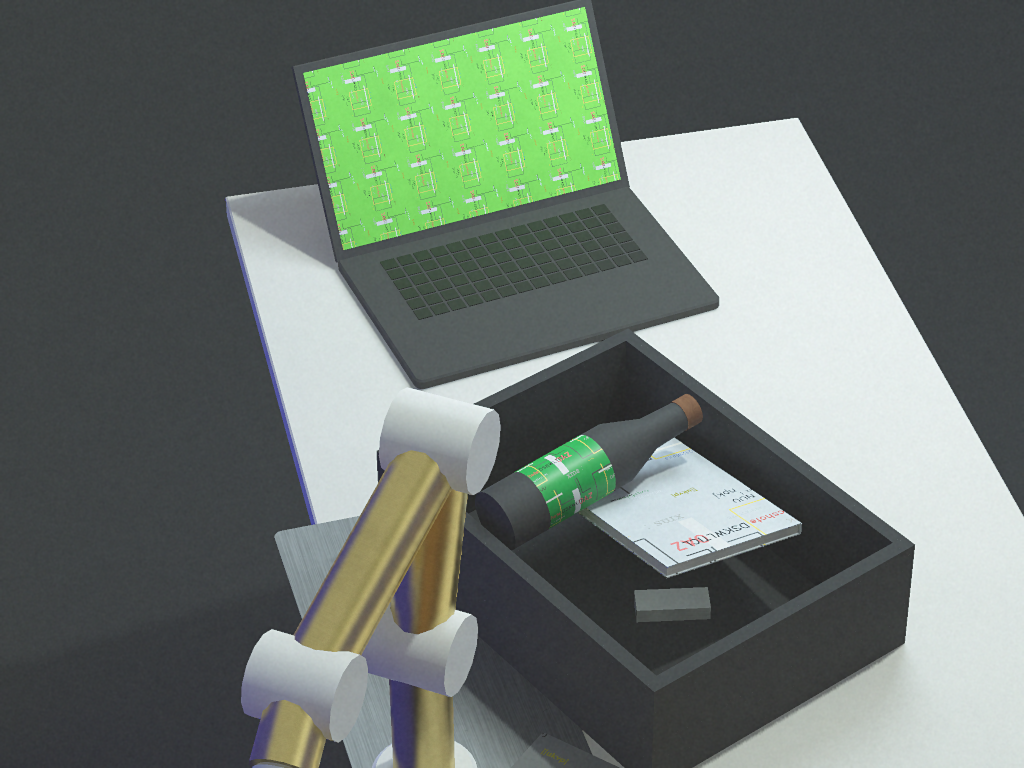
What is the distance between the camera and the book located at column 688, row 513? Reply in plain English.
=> Seen from the camera, the book located at column 688, row 513 lies at a depth of 264 cm.
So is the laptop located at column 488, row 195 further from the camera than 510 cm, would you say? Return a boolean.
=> False
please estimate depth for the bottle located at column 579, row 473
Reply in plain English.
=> Measured from the camera, the bottle located at column 579, row 473 is 262 cm away.
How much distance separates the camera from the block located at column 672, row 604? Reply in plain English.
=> In this image, the depth of the block located at column 672, row 604 is roughly 266 cm.
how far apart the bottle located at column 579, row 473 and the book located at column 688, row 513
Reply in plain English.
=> The book located at column 688, row 513 lies at a distance from the bottle located at column 579, row 473 of about 11 cm.
